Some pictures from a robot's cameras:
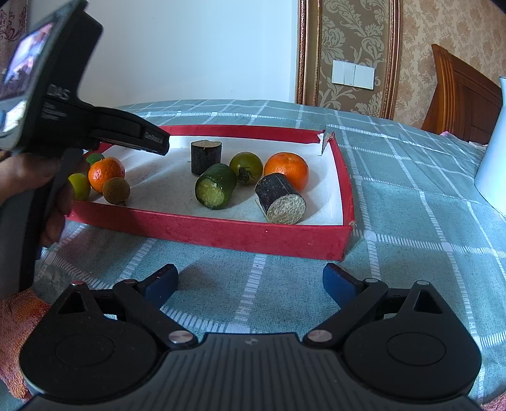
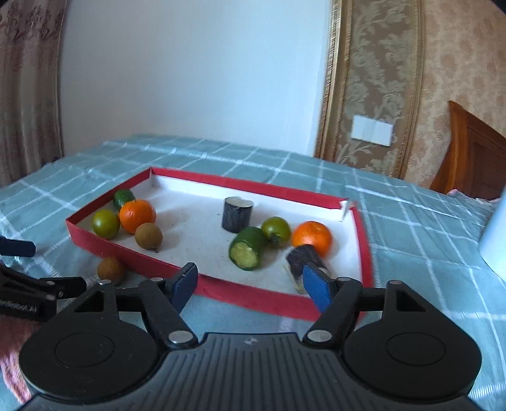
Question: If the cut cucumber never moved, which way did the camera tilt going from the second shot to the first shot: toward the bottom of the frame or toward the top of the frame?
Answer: toward the bottom of the frame

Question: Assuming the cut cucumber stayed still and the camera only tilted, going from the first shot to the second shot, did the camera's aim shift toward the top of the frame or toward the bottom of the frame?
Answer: toward the top of the frame

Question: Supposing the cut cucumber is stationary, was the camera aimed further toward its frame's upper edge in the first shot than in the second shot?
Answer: no

